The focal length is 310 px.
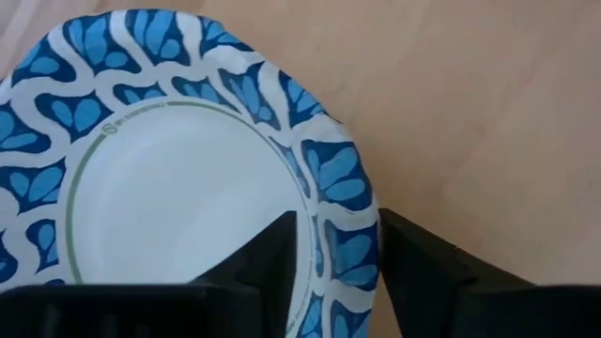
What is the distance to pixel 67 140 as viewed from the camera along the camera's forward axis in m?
0.128

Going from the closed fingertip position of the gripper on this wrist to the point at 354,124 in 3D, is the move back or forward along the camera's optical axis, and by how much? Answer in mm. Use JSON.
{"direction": "forward", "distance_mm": 26}

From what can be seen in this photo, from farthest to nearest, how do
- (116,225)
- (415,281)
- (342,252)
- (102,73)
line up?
(116,225)
(102,73)
(342,252)
(415,281)

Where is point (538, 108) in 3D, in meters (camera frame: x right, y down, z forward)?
(0.097, -0.026, 0.124)

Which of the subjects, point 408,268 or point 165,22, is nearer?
point 408,268

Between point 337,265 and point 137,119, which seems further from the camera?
point 137,119

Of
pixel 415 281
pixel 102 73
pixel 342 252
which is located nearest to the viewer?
pixel 415 281

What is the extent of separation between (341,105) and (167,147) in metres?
0.079

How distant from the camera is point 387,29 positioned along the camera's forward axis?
133mm

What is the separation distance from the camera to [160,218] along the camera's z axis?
139 millimetres

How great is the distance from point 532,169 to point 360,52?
8.8 centimetres

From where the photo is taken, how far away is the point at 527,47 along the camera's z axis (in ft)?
0.407

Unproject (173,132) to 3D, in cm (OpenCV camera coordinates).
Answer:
(-5.6, -1.7, 13.1)

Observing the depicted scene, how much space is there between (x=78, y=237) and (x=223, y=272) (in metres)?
0.116

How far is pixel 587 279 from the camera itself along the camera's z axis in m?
0.121

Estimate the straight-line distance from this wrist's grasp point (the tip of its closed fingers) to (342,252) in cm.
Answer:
2.0

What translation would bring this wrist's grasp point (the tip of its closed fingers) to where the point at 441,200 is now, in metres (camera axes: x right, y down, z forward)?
(0.049, -0.007, 0.020)

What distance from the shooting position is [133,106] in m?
0.127

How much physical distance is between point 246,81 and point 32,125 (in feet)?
0.298

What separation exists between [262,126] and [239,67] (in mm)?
24

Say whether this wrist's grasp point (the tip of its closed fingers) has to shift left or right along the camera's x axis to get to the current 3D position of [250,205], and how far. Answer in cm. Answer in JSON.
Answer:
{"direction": "left", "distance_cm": 3.3}

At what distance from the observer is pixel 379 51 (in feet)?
0.438

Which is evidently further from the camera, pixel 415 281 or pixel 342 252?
pixel 342 252

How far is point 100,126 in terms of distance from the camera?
0.423 ft

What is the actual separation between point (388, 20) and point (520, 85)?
0.062 metres

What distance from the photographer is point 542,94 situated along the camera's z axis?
0.123 meters

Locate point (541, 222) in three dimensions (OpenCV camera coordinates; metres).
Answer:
(0.098, 0.021, 0.124)
